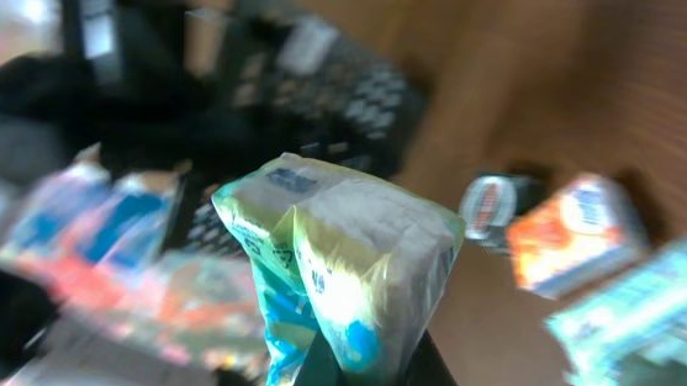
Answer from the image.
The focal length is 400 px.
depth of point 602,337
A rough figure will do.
About 19 cm.
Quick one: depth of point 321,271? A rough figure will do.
Estimated at 8 cm.
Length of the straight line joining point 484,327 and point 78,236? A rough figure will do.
Best guess: 108 cm.
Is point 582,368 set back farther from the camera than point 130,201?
nope
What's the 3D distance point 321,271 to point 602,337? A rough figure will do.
Just about 18 cm.
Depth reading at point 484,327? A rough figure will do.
Roughly 32 cm.
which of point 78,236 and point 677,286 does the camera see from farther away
My answer is point 78,236.
